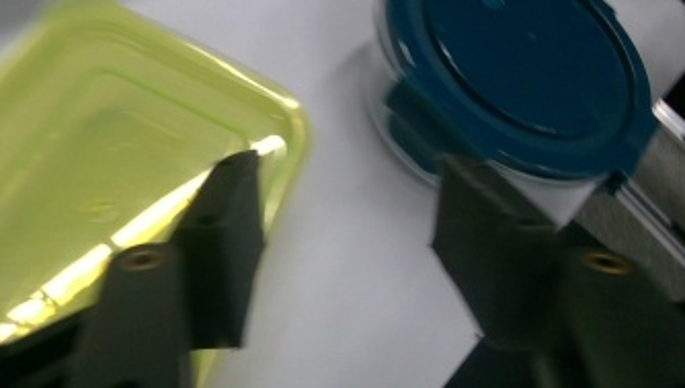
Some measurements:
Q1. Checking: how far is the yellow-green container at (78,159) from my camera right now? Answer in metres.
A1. around 0.185 m

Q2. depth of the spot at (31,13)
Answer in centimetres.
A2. around 21.7 cm

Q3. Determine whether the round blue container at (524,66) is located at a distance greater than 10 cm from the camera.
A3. yes

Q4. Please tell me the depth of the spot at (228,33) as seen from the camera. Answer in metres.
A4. around 0.253 m

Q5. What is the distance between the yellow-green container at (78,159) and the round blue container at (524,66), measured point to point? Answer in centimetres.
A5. around 20.6 cm

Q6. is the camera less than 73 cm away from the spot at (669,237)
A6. no

